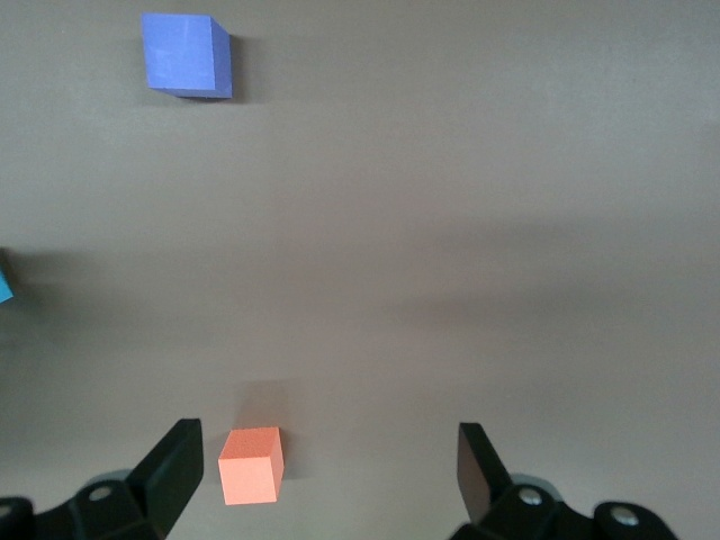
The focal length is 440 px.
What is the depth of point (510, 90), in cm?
45.3
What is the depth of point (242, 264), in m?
0.49
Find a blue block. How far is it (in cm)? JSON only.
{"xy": [186, 45], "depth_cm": 37.7}
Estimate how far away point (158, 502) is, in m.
0.12
